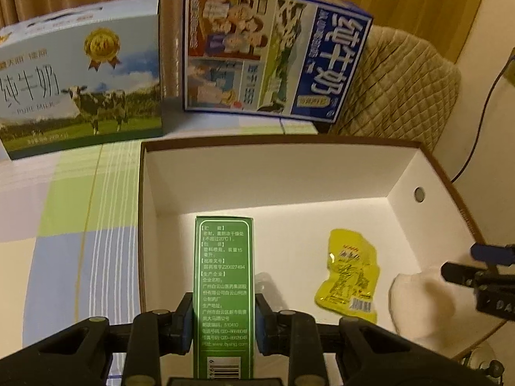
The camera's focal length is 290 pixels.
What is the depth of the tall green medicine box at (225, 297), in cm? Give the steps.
Real size ≈ 2.8 cm
Opposite edges: (193, 297), (253, 297)
Apparent size = 253 - 193 = 60 px
Distance = focal length * real size / apparent size = 290 * 2.8 / 60 = 13.5 cm
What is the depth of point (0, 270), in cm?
28.3
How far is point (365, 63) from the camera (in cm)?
42.5
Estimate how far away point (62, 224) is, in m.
0.33
